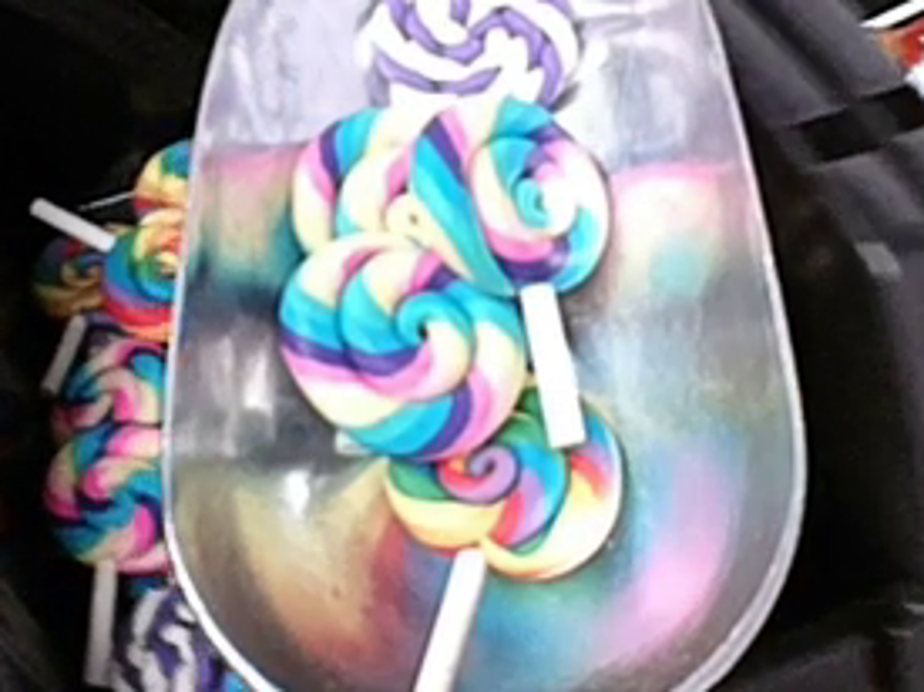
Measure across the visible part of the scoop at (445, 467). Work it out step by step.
Real span ~ 5.8 cm
Edge pixels: (169, 482), (804, 449)
Apparent span = sqrt((804 - 169)**2 + (482 - 449)**2) = 636 px
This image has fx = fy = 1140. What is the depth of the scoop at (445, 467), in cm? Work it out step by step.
Distance = focal length * real span / apparent span = 1140 * 5.8 / 636 = 10.4 cm
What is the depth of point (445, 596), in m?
0.103
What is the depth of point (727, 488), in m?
0.102
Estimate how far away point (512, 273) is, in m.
0.120
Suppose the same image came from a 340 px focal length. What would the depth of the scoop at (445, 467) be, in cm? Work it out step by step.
Distance = focal length * real span / apparent span = 340 * 5.8 / 636 = 3.1 cm
